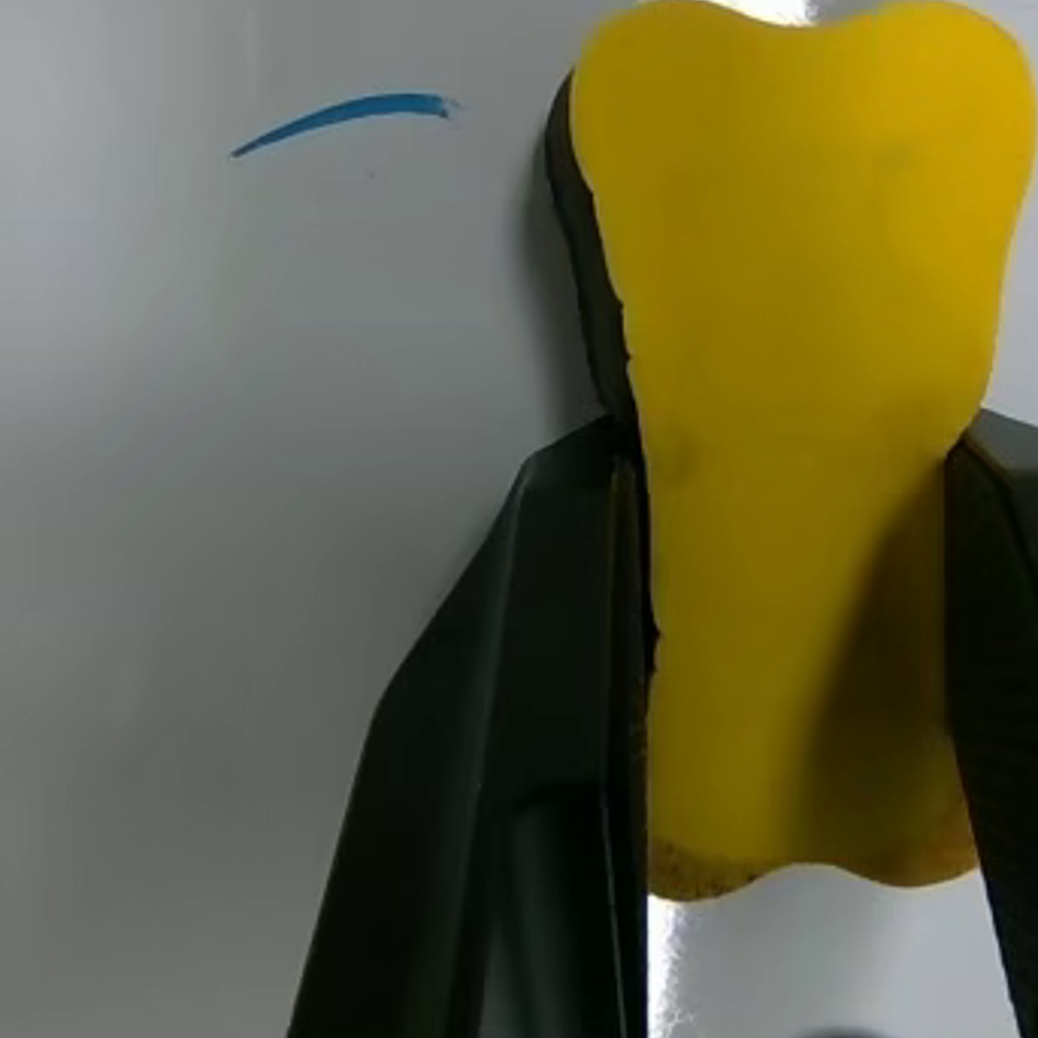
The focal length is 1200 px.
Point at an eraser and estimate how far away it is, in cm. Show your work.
Pixel: (797, 500)
Edges: (789, 25), (789, 863)
Apparent size = 863 - 25 = 838 px
Real size ~ 6.3 cm
Distance from the camera = focal length * real size / apparent size = 1200 * 6.3 / 838 = 9.0 cm
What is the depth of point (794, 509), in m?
0.086
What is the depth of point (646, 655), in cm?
8.7
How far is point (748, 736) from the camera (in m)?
0.088
